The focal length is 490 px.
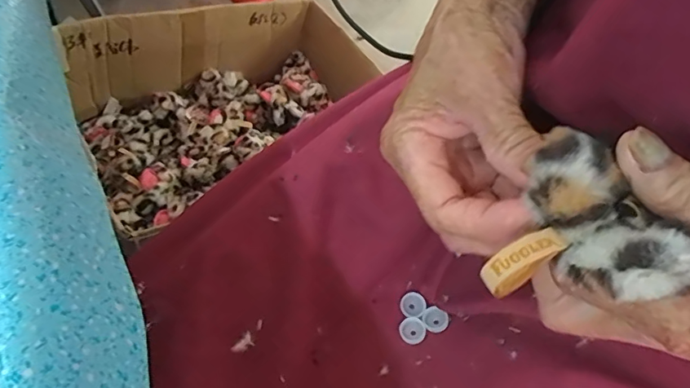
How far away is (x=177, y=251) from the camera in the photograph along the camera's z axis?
324 millimetres

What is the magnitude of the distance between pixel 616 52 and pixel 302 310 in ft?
0.703

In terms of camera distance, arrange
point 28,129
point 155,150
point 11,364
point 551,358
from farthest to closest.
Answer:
point 155,150, point 551,358, point 28,129, point 11,364

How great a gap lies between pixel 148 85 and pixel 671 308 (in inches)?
35.42

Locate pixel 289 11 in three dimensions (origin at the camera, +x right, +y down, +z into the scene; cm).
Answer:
(-10.5, -35.0, 93.7)

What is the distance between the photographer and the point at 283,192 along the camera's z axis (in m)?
0.324

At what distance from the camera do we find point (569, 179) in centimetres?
18.3

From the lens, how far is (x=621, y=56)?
7.11 inches

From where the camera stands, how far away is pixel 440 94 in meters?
0.224

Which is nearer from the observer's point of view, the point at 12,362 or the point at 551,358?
the point at 12,362

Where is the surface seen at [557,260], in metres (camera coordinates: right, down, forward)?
(0.078, 0.024, 0.180)

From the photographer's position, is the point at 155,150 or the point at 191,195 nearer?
the point at 191,195

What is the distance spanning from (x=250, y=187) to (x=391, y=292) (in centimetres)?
12.0

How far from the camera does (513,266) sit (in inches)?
6.95

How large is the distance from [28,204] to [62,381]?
0.059 metres

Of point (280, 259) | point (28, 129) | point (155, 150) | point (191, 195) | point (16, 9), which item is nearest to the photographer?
point (28, 129)

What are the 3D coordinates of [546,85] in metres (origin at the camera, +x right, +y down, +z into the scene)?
(0.091, -0.049, 0.222)

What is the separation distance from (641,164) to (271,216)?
211 mm

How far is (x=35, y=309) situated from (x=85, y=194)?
0.172 ft

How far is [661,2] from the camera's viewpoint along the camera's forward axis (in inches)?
6.24

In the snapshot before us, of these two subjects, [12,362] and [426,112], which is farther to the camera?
[426,112]

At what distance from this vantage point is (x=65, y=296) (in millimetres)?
148

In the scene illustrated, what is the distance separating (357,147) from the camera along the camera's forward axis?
327 millimetres
